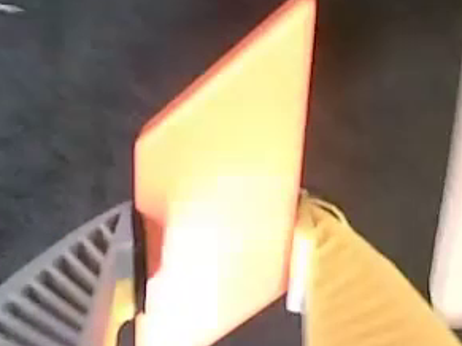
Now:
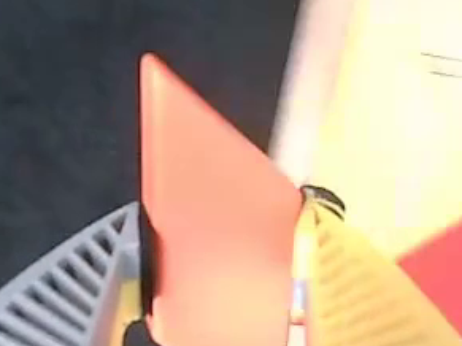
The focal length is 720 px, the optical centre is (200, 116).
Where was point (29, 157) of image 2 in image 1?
hidden
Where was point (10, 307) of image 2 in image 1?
on the gripper
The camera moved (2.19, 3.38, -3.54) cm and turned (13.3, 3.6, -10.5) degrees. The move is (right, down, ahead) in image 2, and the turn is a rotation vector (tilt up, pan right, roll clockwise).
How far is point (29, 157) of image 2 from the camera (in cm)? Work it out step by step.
Same point in image 1: hidden, so can't triangulate
Depth ≈ 18.3 cm
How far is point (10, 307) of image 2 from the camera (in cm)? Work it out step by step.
Same point in image 1: it moves with the camera, so can't triangulate
Depth ≈ 9.9 cm
